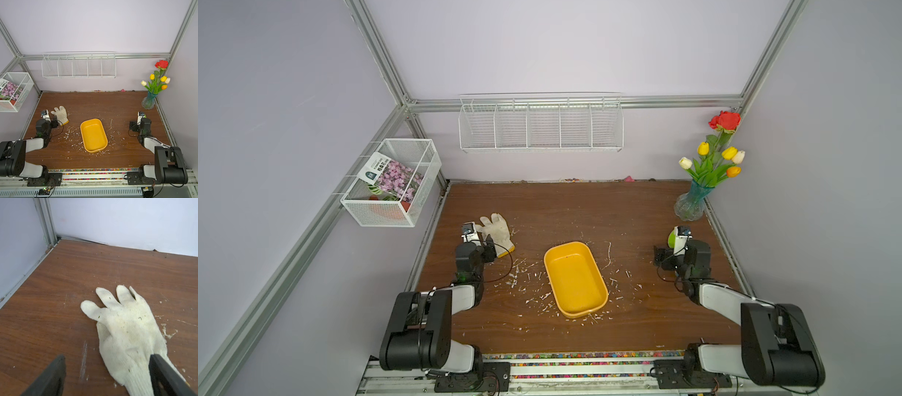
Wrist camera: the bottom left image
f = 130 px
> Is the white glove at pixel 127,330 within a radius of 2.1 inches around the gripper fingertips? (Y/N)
N.
